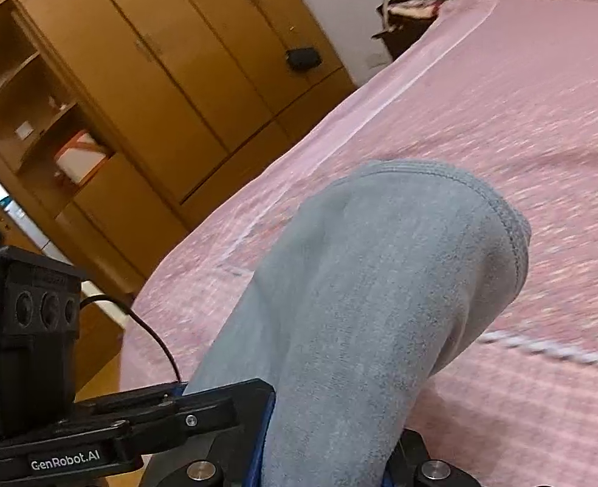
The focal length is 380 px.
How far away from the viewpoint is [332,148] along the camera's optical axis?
57.3 centimetres

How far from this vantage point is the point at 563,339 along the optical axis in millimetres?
158

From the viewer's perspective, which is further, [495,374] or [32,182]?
[32,182]

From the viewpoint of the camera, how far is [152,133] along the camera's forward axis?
1718 mm

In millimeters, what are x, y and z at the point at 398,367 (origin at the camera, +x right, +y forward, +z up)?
(22, 76, -27)

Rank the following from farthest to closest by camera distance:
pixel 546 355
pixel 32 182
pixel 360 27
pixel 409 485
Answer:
pixel 360 27, pixel 32 182, pixel 546 355, pixel 409 485

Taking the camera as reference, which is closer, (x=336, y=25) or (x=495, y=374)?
(x=495, y=374)

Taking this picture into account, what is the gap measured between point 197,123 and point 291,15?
1060 mm

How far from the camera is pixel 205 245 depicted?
1.804ft

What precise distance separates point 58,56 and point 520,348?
2001 millimetres

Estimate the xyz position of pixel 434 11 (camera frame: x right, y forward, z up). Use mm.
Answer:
(609, 1441, 1131)

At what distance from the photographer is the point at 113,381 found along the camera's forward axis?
5.325 feet

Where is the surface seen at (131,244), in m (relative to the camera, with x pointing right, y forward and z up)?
(-0.872, 1.814, 0.019)

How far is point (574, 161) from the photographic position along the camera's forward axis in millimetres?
237

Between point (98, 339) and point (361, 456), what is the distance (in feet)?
6.795

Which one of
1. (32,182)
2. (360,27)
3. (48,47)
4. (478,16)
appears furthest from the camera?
(360,27)

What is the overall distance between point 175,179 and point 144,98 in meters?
0.460

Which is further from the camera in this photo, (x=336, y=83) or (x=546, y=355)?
(x=336, y=83)

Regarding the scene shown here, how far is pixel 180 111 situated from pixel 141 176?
0.386 meters

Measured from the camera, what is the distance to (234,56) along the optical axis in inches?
76.90

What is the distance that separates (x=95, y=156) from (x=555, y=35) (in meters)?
1.863

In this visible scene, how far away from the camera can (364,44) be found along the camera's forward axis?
2.277 metres

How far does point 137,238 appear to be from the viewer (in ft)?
5.975
